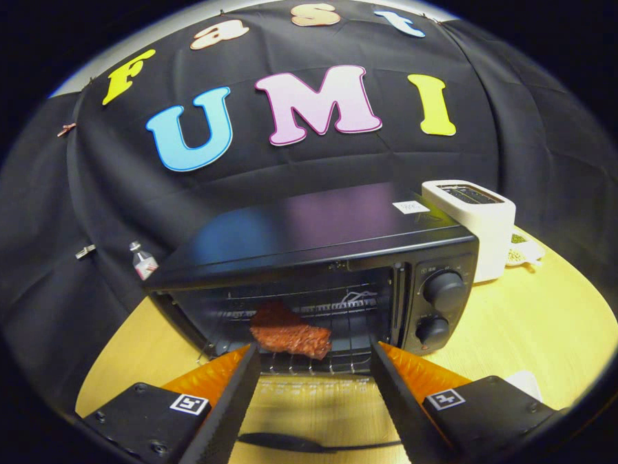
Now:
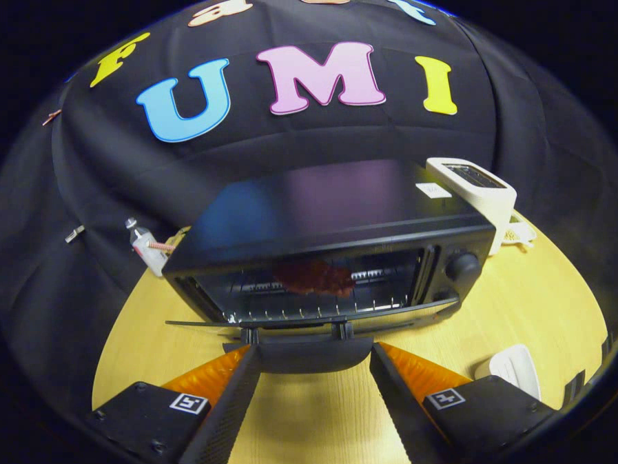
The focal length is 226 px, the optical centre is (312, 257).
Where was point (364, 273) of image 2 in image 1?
[352, 301]
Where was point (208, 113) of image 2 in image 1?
[212, 143]
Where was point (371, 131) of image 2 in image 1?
[369, 159]
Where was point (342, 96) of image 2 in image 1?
[339, 124]
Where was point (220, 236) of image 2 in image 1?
[196, 257]
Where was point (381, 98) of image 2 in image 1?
[377, 123]
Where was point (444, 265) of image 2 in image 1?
[420, 286]
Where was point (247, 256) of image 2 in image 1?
[210, 275]
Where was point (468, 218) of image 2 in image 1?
[444, 231]
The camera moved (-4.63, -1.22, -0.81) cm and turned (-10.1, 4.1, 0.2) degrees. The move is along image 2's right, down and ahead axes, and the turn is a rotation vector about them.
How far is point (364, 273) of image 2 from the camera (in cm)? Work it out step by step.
In image 1: (352, 301)
Lens distortion: too large to triangulate
Depth ≈ 35.1 cm
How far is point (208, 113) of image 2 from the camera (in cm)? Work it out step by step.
In image 1: (212, 143)
Lens distortion: too large to triangulate
Depth ≈ 47.3 cm
